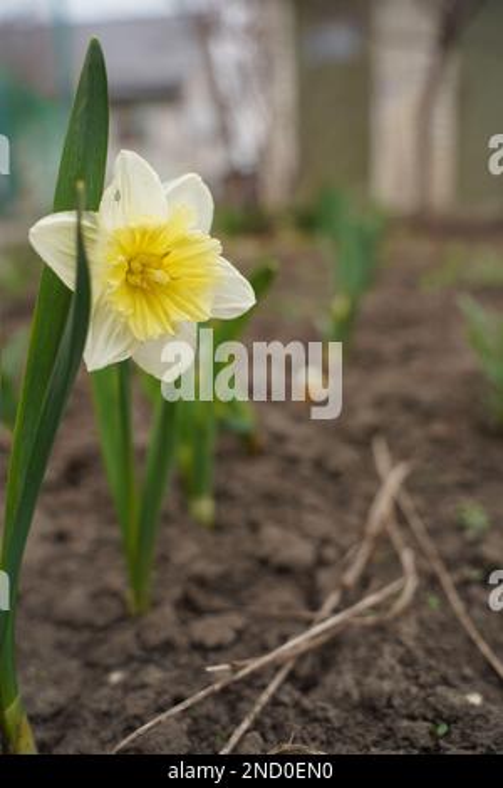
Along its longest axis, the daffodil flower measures 7 cm.
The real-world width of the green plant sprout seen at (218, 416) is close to 4 cm.
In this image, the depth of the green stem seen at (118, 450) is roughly 51 cm.
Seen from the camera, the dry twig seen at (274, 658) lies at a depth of 50 cm.
